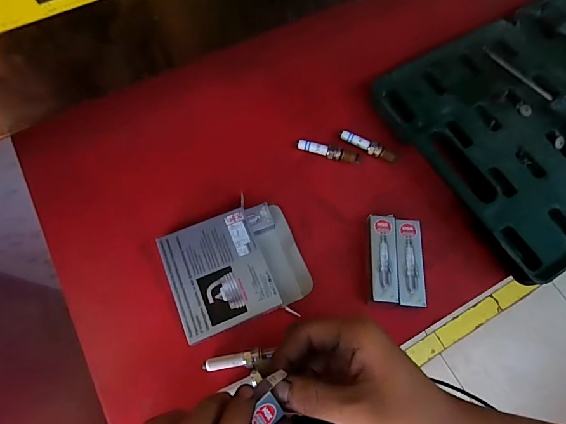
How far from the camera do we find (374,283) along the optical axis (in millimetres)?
335

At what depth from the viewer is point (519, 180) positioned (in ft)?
1.233

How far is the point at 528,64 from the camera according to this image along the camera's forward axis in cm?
43.1

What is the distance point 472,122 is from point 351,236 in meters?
0.196

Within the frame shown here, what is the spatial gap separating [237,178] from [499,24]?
379mm

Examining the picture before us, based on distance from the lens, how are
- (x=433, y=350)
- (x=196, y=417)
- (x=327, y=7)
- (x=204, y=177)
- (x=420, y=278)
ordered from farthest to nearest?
(x=433, y=350) → (x=327, y=7) → (x=204, y=177) → (x=420, y=278) → (x=196, y=417)

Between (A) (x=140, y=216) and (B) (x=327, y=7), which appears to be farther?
(B) (x=327, y=7)

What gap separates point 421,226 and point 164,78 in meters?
0.319

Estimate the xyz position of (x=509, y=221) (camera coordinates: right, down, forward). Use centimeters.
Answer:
(22.7, 0.9, 36.2)

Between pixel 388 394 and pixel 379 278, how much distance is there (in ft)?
0.378

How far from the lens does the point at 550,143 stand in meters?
0.392

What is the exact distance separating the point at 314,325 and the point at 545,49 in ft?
1.431

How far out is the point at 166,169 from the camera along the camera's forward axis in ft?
1.224

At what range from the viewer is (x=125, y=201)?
0.358 m

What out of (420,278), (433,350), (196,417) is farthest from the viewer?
(433,350)

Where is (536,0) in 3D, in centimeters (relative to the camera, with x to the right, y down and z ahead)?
(32.3, -26.9, 45.9)

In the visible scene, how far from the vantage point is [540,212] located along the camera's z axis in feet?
1.203

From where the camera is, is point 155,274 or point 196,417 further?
point 155,274

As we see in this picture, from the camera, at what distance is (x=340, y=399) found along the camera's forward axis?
0.236 meters

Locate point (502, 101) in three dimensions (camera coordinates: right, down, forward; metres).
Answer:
(0.249, -0.125, 0.408)

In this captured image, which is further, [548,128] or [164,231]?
[548,128]

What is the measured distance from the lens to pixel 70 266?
342mm

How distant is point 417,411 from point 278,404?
9.3 cm
